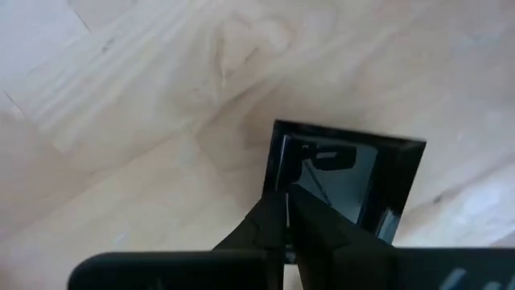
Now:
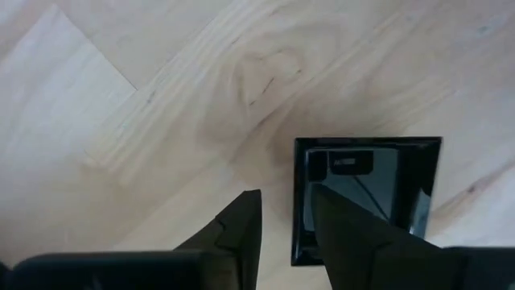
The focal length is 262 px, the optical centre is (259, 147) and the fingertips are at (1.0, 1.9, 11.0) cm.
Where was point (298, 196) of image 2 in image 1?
[266, 185]
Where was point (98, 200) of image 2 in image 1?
[21, 162]
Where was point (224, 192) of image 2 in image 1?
[182, 170]
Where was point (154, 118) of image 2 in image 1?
[109, 71]
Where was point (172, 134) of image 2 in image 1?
[128, 94]
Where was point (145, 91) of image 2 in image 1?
[101, 35]
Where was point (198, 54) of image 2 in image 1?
[174, 2]
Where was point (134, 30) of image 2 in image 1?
out of view
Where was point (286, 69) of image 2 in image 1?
[274, 40]
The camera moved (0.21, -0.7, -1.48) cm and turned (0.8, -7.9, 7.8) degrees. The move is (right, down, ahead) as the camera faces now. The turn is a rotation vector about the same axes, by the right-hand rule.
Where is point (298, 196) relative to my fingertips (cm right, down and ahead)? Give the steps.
Match in image 1: (266, 185)
Lens distortion: small
With the camera's turn undone = (266, 185) rotated by (-0.8, 7.9, -7.8) degrees = (308, 186)
Shift in x = 308 - 298 = 10 px
Pixels from centre = 308 - 259 = 49 px
Depth = (focal length × move right - pixels from centre × move ahead) / shift = (262 × 0.21 - 49 × (-1.48)) / 10 = (55.02 - (-72.52)) / 10 = 127.54 / 10 = 12.8 cm
Right of the camera = (x - centre x) × depth / focal length = (298 - 259) × 12.8 / 262 = 1.9 cm
Down from the camera = (y - centre y) × depth / focal length = (196 - 147) × 12.8 / 262 = 2.4 cm
From the fingertips = (right, down, depth) - fingertips = (1.9, 2.4, 12.8) - (1.0, 1.9, 11.0) = (0.9, 0.5, 1.8) cm
Would the fingertips close on that exact spot? no
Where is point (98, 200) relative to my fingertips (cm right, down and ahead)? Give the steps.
Match in image 1: (21, 162)
Lens distortion: small
With the camera's turn undone = (21, 162) rotated by (-0.8, 7.9, -7.8) degrees = (83, 191)
Shift in x = 83 - 98 = -15 px
Pixels from centre = 83 - 259 = -176 px
Depth = (focal length × move right - pixels from centre × move ahead) / shift = (262 × 0.21 - (-176) × (-1.48)) / (-15) = (55.02 - 260.48) / (-15) = -205.46 / (-15) = 13.7 cm
Right of the camera = (x - centre x) × depth / focal length = (98 - 259) × 13.7 / 262 = -8.4 cm
Down from the camera = (y - centre y) × depth / focal length = (200 - 147) × 13.7 / 262 = 2.8 cm
From the fingertips = (right, down, depth) - fingertips = (-8.4, 2.8, 13.7) - (1.0, 1.9, 11.0) = (-9.4, 0.9, 2.7) cm
Would the fingertips close on that exact spot? no
